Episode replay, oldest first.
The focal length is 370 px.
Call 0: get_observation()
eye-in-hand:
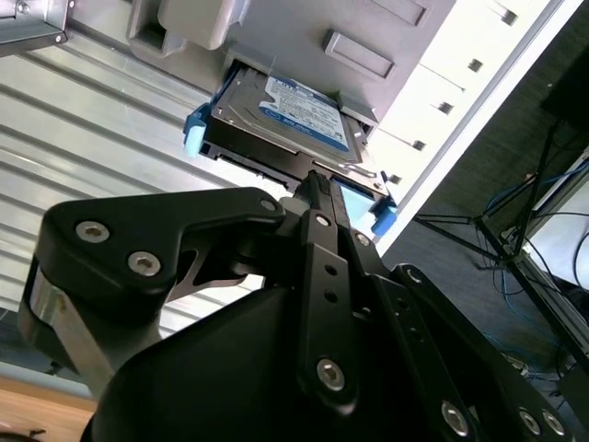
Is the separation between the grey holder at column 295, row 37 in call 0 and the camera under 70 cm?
Yep.
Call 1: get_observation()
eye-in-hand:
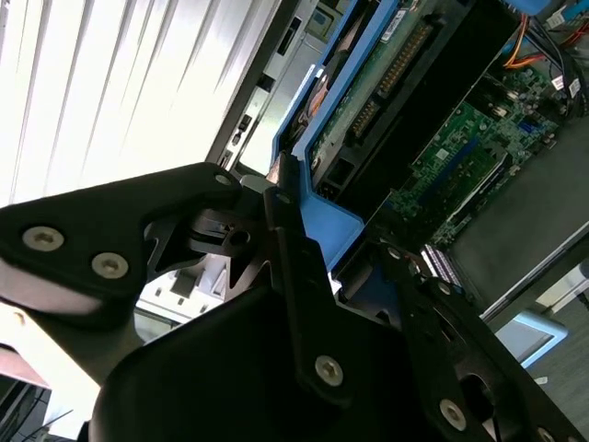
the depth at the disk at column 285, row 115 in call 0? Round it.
21 cm.
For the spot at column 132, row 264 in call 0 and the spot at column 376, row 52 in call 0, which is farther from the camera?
The spot at column 376, row 52 in call 0.
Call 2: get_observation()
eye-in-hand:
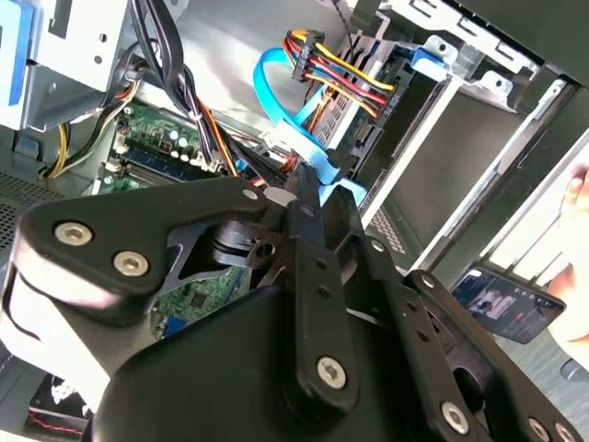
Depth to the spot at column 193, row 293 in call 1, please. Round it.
60 cm.
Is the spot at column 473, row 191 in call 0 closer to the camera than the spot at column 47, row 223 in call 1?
Nope.
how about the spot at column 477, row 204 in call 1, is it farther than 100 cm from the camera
Nope.
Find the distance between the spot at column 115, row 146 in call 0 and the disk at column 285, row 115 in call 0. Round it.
21 cm.
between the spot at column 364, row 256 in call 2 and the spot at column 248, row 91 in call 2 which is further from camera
The spot at column 248, row 91 in call 2.
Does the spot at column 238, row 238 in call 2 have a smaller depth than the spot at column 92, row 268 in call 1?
Nope.
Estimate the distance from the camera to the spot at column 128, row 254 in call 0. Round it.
7 cm.
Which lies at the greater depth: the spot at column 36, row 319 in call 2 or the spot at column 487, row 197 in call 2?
The spot at column 487, row 197 in call 2.
